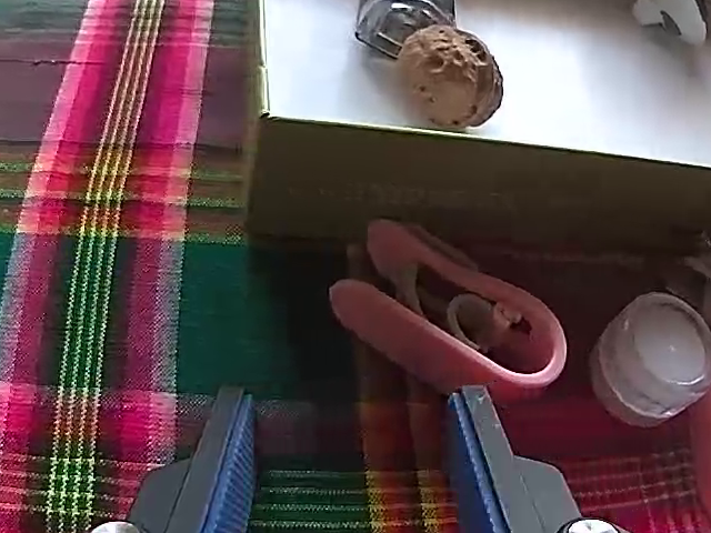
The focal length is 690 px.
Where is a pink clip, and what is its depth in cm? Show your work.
Location: (494, 322)
Edges: (418, 377), (480, 271)
Apparent span = √((480 − 418)² + (377 − 271)²) = 123 px
Actual span ≈ 2.6 cm
Depth = focal length × actual span / apparent span = 690 × 2.6 / 123 = 14.6 cm
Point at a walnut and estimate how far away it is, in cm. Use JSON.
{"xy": [451, 77], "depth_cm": 16.6}
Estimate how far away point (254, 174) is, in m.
0.136
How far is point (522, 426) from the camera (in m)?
0.141
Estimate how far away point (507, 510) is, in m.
0.083
